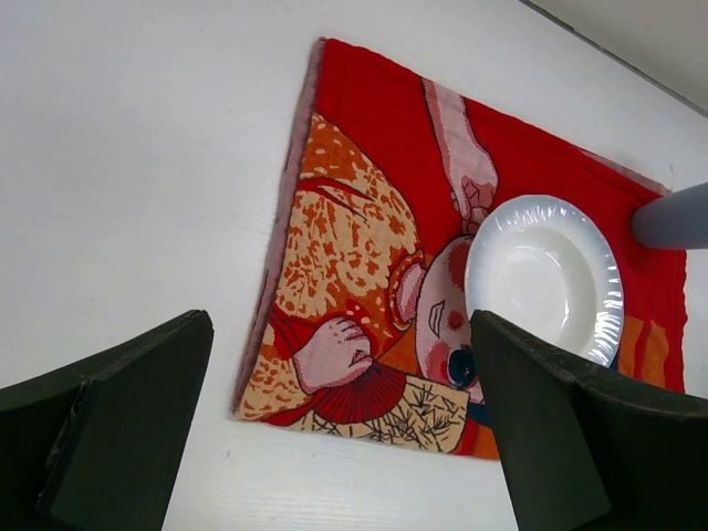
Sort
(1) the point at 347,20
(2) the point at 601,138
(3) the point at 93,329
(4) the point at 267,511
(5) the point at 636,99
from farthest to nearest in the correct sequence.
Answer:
1. (5) the point at 636,99
2. (2) the point at 601,138
3. (1) the point at 347,20
4. (4) the point at 267,511
5. (3) the point at 93,329

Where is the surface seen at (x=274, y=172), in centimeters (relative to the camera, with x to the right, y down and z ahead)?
(-7.4, -9.0, 39.0)

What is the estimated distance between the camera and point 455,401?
416mm

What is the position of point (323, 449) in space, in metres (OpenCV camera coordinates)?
(-0.029, 0.153, 0.370)

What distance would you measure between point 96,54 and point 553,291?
1.602 ft

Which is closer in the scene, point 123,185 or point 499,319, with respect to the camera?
point 499,319

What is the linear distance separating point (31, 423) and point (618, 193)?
624 millimetres

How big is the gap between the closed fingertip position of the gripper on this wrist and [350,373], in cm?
24.3

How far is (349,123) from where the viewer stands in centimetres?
41.3

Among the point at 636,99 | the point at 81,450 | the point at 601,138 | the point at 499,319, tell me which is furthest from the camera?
the point at 636,99

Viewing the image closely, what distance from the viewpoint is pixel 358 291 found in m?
0.394

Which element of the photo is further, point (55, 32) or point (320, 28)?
point (320, 28)

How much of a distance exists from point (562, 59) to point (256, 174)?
44.0 cm

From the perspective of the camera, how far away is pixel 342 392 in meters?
0.375

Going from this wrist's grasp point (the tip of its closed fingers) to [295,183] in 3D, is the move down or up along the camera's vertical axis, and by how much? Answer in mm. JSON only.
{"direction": "up", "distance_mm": 96}

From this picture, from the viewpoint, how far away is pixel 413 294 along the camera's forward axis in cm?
41.6

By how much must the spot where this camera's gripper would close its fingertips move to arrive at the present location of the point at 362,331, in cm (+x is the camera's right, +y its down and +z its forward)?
(1.1, 3.8, 24.3)

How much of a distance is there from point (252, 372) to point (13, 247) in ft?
0.641

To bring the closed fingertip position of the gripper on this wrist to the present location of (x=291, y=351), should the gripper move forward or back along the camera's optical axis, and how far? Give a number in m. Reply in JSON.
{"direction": "forward", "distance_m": 0.211}

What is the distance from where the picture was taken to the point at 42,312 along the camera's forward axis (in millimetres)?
310

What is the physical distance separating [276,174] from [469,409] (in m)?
0.289

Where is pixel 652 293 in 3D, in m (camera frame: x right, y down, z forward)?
(0.371, 0.028, 0.538)

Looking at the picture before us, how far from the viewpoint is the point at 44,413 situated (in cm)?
7.1

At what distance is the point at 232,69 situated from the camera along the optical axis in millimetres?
388

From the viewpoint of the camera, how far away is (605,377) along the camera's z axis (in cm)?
8.6

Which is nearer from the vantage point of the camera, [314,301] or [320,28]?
[314,301]

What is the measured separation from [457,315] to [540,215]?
0.455ft
